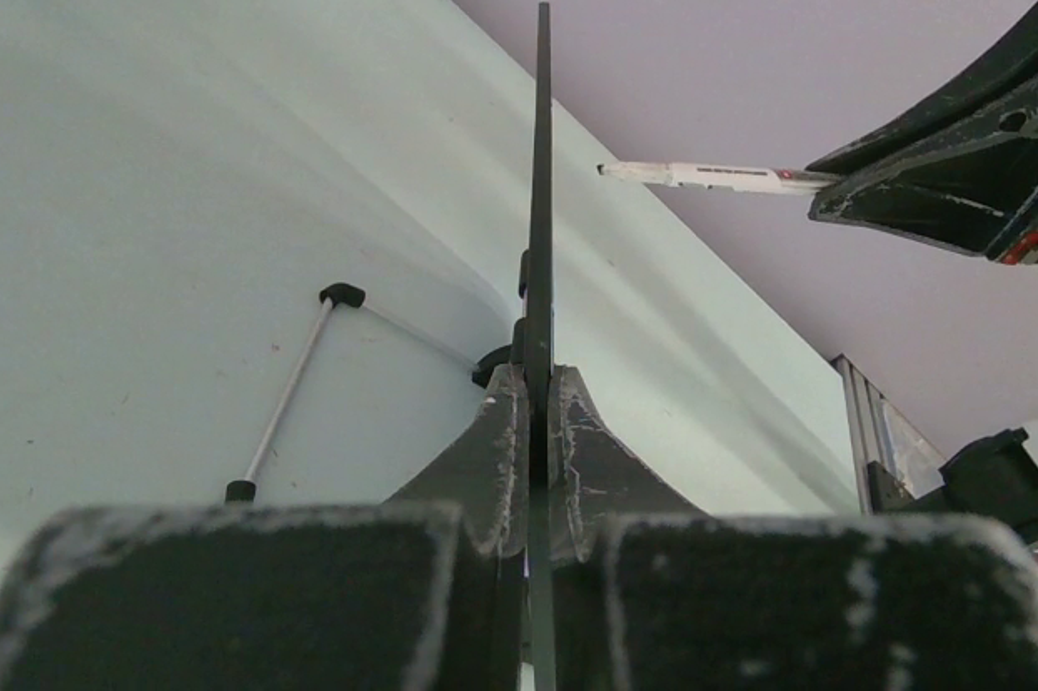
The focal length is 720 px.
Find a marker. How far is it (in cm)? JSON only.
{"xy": [678, 174], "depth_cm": 29.7}
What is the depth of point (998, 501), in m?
0.589
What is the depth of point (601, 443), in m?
0.099
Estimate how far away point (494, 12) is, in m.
0.868
